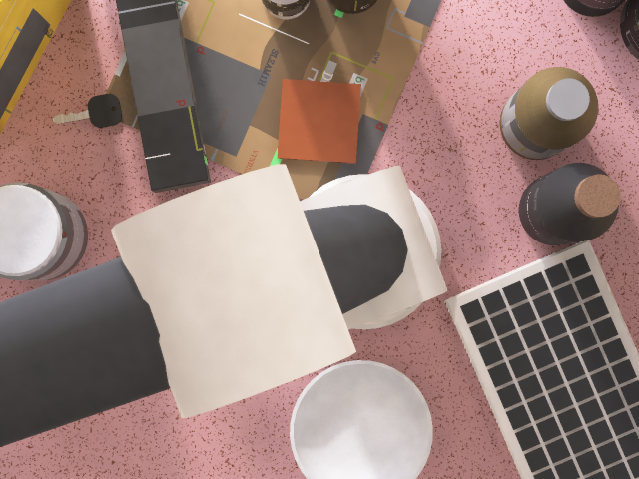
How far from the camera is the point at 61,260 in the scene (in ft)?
4.390

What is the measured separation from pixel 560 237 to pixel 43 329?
526 millimetres

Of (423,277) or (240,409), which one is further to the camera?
(240,409)

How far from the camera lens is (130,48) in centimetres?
140.6

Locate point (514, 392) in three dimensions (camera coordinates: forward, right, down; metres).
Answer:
(1.422, 0.161, 0.127)

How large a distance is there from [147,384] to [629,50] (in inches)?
26.94

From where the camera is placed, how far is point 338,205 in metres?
1.299

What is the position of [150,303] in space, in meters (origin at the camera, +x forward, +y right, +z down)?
(0.874, -0.086, 0.033)

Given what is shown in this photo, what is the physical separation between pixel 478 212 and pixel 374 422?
7.73 inches

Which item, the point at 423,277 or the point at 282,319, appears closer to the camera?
the point at 282,319

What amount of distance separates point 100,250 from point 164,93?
146 mm

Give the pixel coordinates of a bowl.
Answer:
[360,424]

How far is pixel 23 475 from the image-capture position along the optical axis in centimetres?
143.7

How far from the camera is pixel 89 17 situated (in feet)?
4.748

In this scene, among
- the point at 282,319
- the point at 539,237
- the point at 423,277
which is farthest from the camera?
the point at 539,237

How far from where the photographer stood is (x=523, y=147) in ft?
4.540

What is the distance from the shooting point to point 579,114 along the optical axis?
1256 mm

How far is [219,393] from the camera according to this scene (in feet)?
2.810
